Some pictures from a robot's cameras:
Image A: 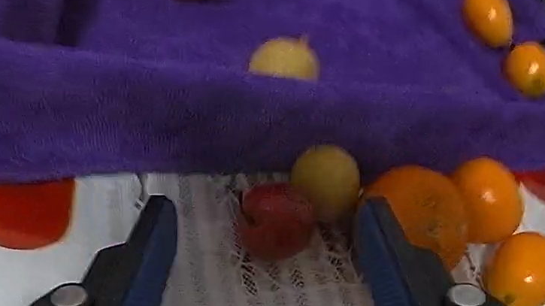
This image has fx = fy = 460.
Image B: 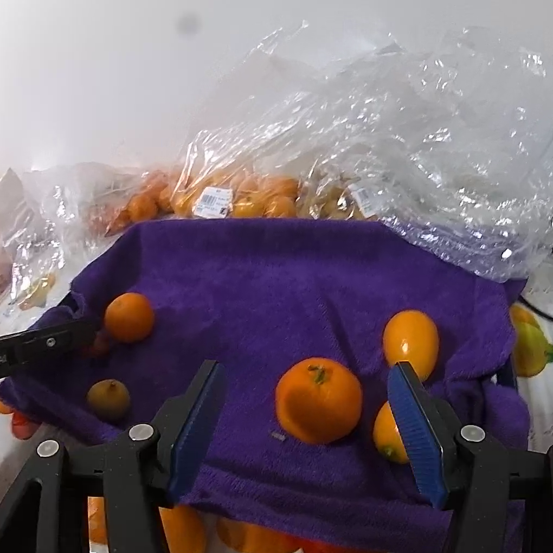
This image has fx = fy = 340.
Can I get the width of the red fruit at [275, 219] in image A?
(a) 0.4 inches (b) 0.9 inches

b

